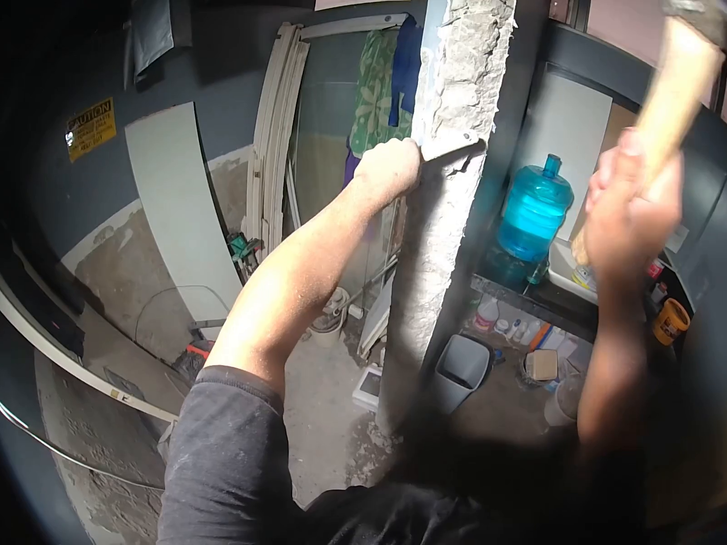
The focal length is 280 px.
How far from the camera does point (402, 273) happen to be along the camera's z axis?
2.259 ft

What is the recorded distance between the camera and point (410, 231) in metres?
0.622

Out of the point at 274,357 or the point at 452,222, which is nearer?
the point at 274,357

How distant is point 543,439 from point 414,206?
5.588 ft

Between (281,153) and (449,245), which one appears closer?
(449,245)

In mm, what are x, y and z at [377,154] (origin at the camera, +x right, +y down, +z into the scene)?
(16, -165, 367)

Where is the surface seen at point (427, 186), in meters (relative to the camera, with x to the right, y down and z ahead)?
(0.124, -0.175, 0.533)

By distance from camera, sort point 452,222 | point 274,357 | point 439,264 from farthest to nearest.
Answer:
point 439,264, point 452,222, point 274,357

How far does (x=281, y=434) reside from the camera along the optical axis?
21.6 centimetres

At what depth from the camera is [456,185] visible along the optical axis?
1.656ft

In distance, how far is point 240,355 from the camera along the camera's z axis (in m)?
0.221

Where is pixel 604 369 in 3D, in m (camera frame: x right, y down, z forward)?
(0.220, 0.088, 0.174)

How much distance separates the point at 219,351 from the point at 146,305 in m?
1.781

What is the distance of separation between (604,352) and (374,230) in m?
1.744

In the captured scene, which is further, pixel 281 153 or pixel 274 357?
pixel 281 153

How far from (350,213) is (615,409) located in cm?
39.0

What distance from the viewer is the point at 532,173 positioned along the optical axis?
0.949 m

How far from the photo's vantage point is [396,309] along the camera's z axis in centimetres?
78.1

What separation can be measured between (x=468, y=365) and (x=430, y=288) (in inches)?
40.97

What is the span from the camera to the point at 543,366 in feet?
4.563

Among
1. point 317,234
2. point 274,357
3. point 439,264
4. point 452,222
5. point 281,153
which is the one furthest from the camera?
point 281,153

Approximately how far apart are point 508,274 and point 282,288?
44.73 inches

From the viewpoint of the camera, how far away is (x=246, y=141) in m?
1.591
